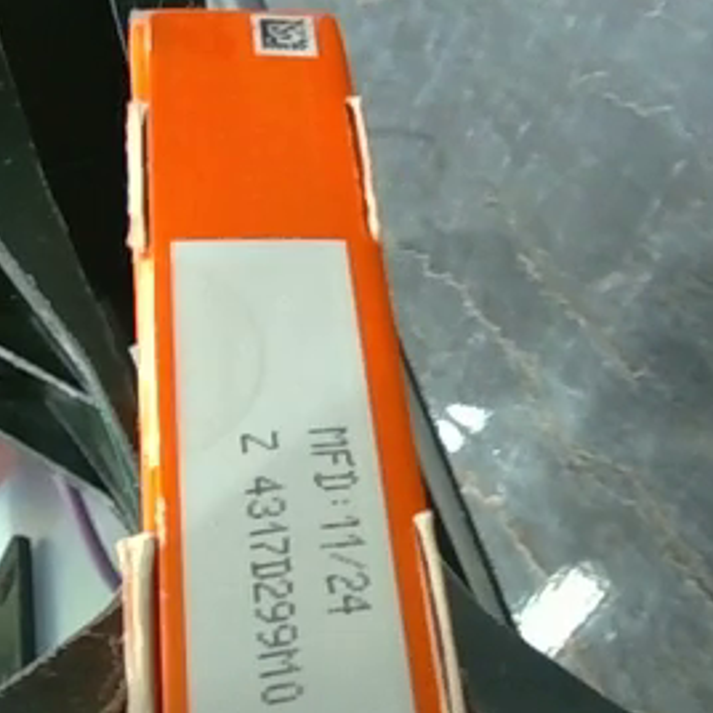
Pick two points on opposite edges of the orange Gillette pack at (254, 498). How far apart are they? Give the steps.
Actual size ≈ 2.5 cm
Edges: (143, 514), (418, 477)
Size in the image = √((418 - 143)² + (514 - 477)²) = 277 px
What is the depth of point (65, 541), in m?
0.720
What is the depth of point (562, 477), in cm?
30.1
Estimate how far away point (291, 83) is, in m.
0.121
